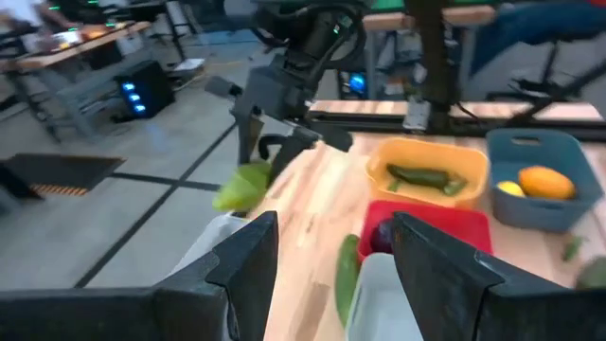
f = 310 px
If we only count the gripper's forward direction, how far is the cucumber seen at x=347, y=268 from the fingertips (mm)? 290mm
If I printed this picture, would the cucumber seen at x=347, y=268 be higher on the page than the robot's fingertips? nope
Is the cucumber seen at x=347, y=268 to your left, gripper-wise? nope
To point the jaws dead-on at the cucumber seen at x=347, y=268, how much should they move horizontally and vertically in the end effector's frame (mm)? right 52mm and down 237mm
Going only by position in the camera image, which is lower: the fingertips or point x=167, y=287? point x=167, y=287
